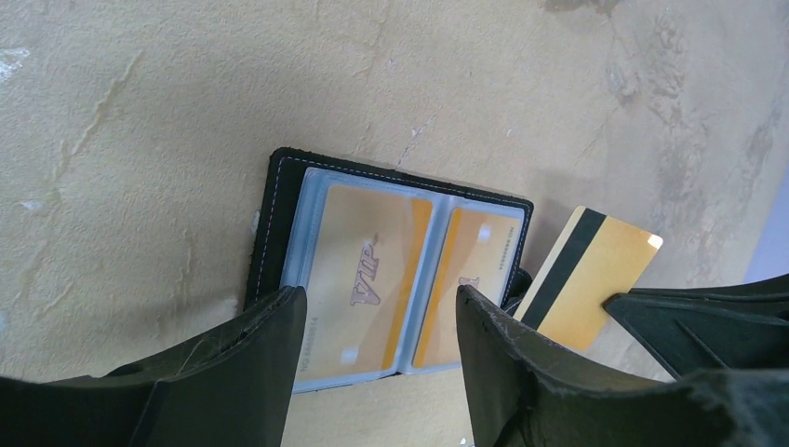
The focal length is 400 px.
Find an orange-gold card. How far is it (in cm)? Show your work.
Location: (376, 221)
Edge pixels: (340, 375), (382, 191)
Span in the image = √((382 - 340)² + (375 - 191)²) = 189 px
True span ≈ 8.6 cm
Depth = focal length · true span / span in the image = 400 · 8.6 / 189 = 18.2 cm
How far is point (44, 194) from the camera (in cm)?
11.4
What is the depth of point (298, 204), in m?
0.15
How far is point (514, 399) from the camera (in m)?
0.08
